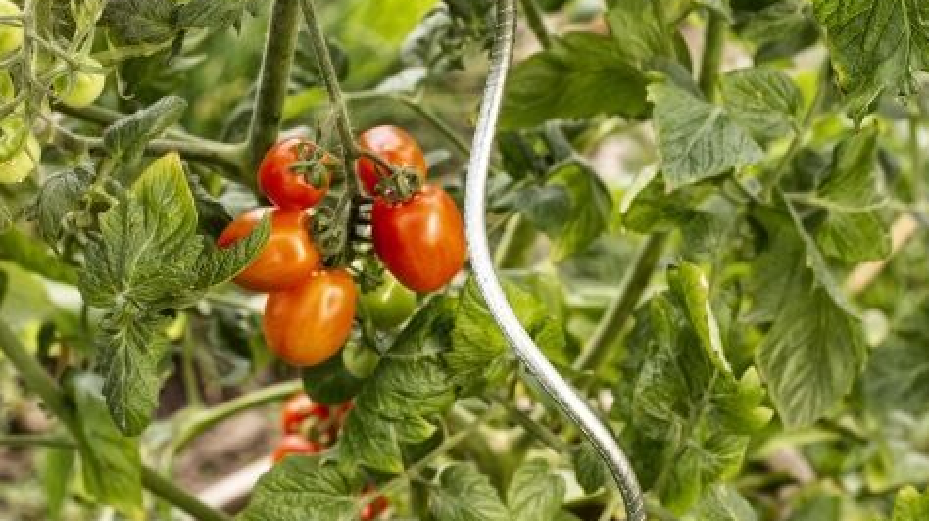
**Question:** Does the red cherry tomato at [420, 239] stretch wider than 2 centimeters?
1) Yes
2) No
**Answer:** 1) Yes

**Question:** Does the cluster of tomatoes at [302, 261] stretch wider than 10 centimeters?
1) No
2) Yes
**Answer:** 1) No

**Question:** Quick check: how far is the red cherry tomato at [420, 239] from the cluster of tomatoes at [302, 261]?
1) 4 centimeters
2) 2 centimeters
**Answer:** 1) 4 centimeters

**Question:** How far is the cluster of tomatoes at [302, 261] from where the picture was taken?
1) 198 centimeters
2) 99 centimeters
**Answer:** 2) 99 centimeters

